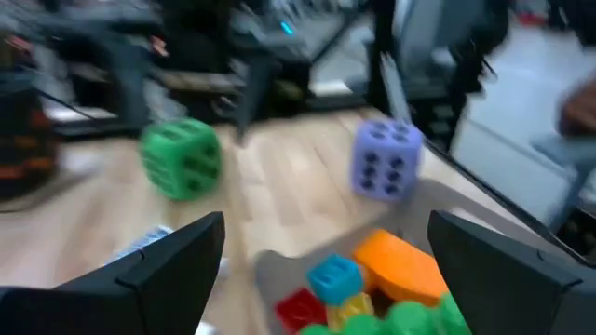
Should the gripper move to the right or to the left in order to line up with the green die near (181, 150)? left
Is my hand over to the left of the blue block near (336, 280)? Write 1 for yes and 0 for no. 1
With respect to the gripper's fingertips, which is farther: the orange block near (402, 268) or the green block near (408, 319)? the orange block
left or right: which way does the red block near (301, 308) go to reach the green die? left
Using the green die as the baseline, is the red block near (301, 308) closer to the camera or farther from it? closer
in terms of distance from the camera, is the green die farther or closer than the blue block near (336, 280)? farther
